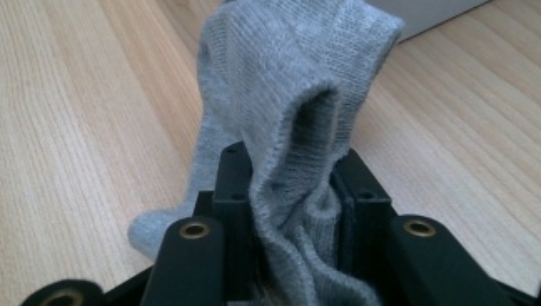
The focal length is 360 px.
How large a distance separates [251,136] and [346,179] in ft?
0.08

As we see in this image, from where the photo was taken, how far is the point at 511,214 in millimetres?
131

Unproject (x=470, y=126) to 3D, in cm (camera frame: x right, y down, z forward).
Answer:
(8.0, -1.1, 14.7)

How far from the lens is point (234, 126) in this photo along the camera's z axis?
0.10 metres

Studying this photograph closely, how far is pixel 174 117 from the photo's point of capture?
154 mm

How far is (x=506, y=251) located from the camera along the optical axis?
12.6 centimetres

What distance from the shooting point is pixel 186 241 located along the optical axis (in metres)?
0.07

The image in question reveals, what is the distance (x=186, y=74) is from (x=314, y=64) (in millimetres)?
106

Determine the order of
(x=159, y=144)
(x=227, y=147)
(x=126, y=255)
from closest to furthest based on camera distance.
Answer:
(x=227, y=147)
(x=126, y=255)
(x=159, y=144)

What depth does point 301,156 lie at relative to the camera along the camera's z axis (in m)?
0.08

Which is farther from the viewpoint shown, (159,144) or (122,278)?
(159,144)

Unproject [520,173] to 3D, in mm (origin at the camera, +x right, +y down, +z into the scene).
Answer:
(93, 7, 138)

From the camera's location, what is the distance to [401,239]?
6.7 cm

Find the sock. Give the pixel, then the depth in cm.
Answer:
(296, 112), 7.1 cm

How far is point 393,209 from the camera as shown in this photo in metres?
0.08

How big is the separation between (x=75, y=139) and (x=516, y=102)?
185mm

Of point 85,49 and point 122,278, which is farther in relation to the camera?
point 85,49

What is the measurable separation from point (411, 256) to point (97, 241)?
0.369 feet
